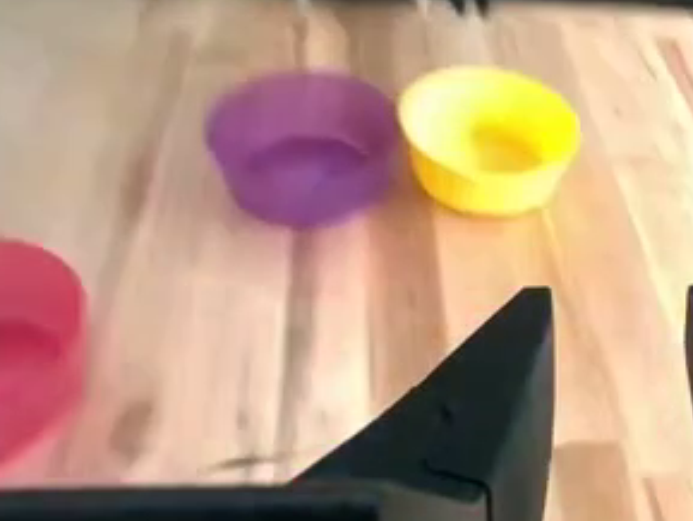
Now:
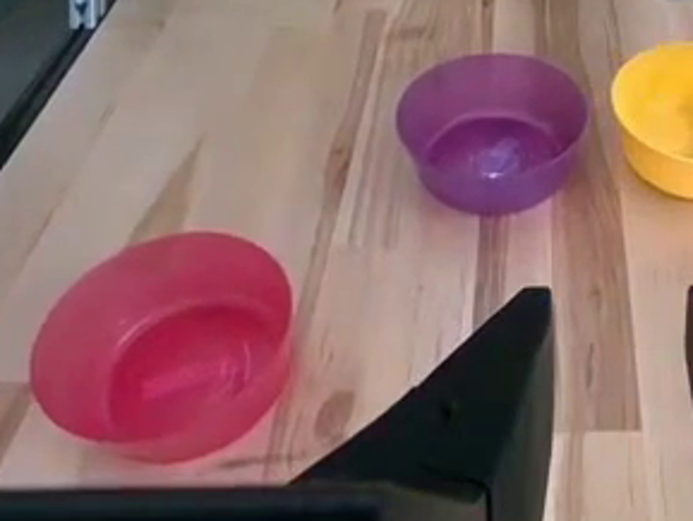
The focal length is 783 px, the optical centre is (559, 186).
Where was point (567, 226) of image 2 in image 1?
[379, 239]
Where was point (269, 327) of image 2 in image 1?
[52, 344]
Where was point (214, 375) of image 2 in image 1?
out of view
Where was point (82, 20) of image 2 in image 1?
out of view
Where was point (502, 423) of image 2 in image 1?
on the gripper
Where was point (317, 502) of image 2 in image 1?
on the gripper
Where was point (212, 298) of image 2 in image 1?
out of view
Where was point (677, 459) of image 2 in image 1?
hidden
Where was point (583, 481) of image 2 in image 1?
hidden
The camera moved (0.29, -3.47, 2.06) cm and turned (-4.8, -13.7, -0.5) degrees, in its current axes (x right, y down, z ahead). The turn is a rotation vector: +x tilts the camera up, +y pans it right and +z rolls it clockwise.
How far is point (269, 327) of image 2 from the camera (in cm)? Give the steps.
In image 1: (52, 344)
Lens distortion: small
Corrected for the turn = (52, 344) rotated by (4.8, 13.7, 0.5) degrees = (289, 260)
Shift in y = 260 - 327 = -67 px
Pixels from centre = 260 - 186 = 74 px
Depth = (focal length * move down - pixels from centre * move ahead) / shift = (783 * (-3.47) - 74 * 2.06) / (-67) = (-2717.01 - 152.44) / (-67) = -2869.45 / (-67) = 42.8 cm
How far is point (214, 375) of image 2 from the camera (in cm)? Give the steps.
In image 1: out of view, so can't triangulate
Depth by eye ~ 39.9 cm
